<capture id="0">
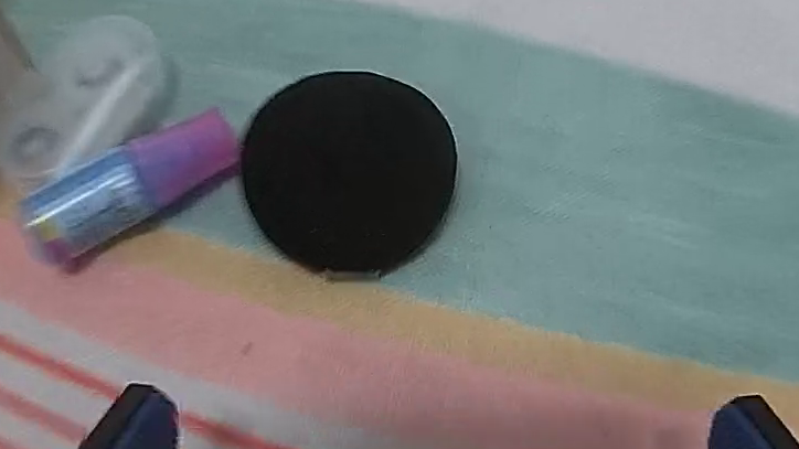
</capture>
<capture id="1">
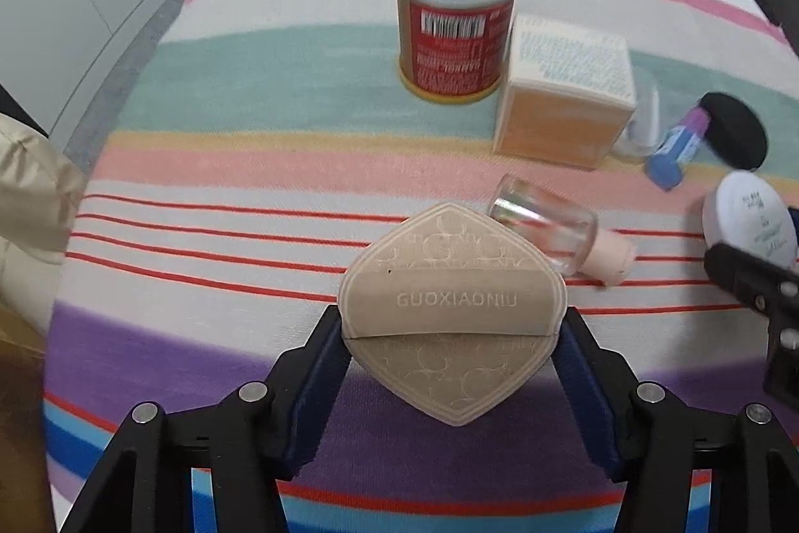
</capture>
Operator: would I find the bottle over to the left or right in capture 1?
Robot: right
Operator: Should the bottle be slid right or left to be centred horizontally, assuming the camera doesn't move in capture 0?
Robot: right
